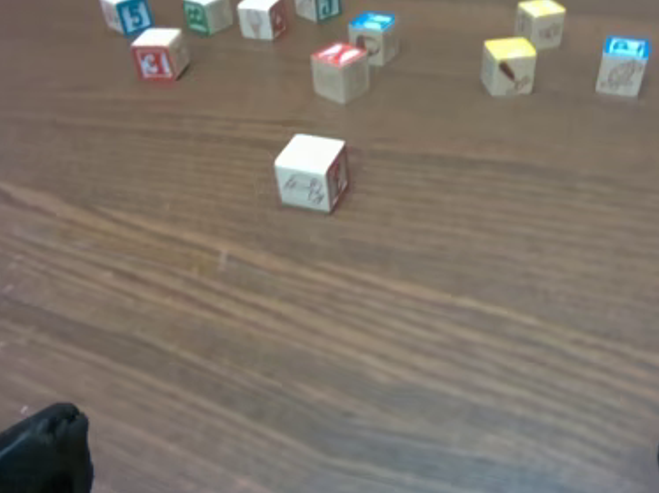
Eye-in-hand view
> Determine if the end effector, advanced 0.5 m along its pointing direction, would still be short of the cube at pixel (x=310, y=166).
no
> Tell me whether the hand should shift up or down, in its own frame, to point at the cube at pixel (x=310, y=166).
down
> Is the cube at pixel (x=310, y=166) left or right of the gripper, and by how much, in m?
0.043 m to the left
